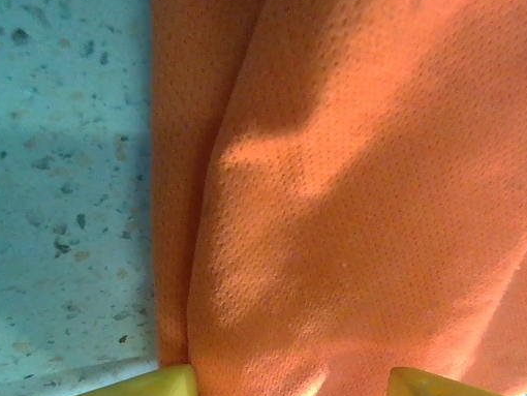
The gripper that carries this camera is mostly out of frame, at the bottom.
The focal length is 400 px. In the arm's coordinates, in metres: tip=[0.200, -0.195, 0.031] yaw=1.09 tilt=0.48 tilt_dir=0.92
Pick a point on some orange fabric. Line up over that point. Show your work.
Orange fabric: pixel (385, 165)
Spot straight below the gripper: (287, 381)
Gap right in the picture ≈ 0.022 m
Gap up in the picture ≈ 0.049 m
Picture right, in the arm's axes = (cos(yaw), sin(yaw)) = (cos(1.09), sin(1.09)) = (0.462, 0.887)
Picture up, in the arm's axes = (-sin(yaw), cos(yaw)) = (-0.887, 0.462)
Move = gap right * picture right + gap up * picture up = 0.022 * (0.462, 0.887) + 0.049 * (-0.887, 0.462) = (-0.033, 0.042) m
Goal = tip + move = (0.200, -0.195) + (-0.033, 0.042) = (0.167, -0.153) m
Length of the move = sqrt((-0.033)^2 + 0.042^2) = 0.053 m
Lined up already (within 0.02 m)? 0.053 >= 0.02, so no
